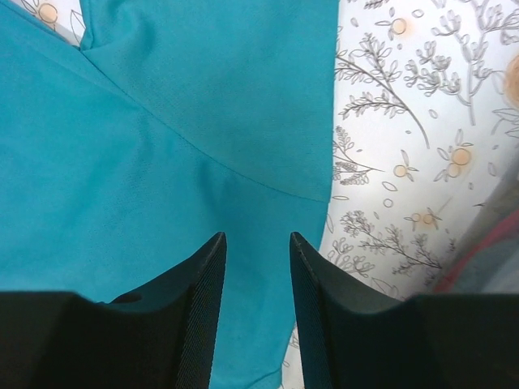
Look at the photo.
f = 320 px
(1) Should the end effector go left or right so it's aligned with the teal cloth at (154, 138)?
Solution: Left
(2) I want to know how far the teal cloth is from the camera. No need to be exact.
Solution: About 20cm
